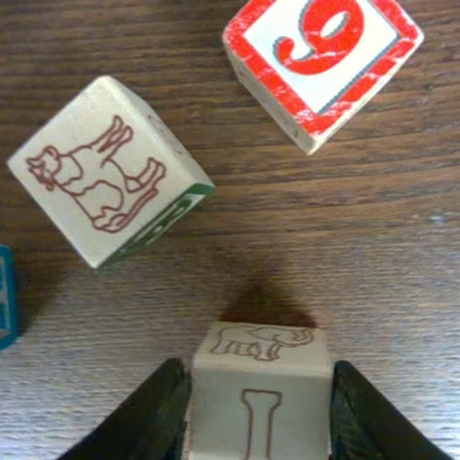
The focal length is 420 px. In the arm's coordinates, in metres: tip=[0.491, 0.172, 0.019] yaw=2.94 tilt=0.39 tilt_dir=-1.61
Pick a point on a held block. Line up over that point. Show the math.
Held block: pixel (260, 385)
Going straight down, the gripper lands at: (254, 380)
Error right in the image ≈ 0.003 m
Error up in the image ≈ 0.003 m
Image right, in the arm's axes = (cos(yaw), sin(yaw)) = (cos(2.94), sin(2.94)) = (-0.980, 0.200)
Image up, in the arm's axes = (-sin(yaw), cos(yaw)) = (-0.200, -0.980)
Move = error right × image right + error up × image up = 0.003 × (-0.980, 0.200) + 0.003 × (-0.200, -0.980) = (-0.004, -0.002) m
Goal = tip + move = (0.491, 0.172) + (-0.004, -0.002) = (0.487, 0.170) m
Length of the move = √((-0.004)² + (-0.002)²) = 0.004 m
Lined up to begin with (within 0.02 m)? 0.004 < 0.02, so yes
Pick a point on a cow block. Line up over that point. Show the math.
Cow block: pixel (109, 169)
Going straight down, the gripper lands at: (254, 380)
Error right in the image ≈ -0.030 m
Error up in the image ≈ 0.048 m
Image right, in the arm's axes = (cos(yaw), sin(yaw)) = (cos(2.94), sin(2.94)) = (-0.980, 0.200)
Image up, in the arm's axes = (-sin(yaw), cos(yaw)) = (-0.200, -0.980)
Move = error right × image right + error up × image up = -0.030 × (-0.980, 0.200) + 0.048 × (-0.200, -0.980) = (0.020, -0.053) m
Goal = tip + move = (0.491, 0.172) + (0.020, -0.053) = (0.511, 0.119) m
Length of the move = √(0.020² + (-0.053)²) = 0.057 m
Lined up to begin with (within 0.02 m)? 0.057 ≥ 0.02, so no
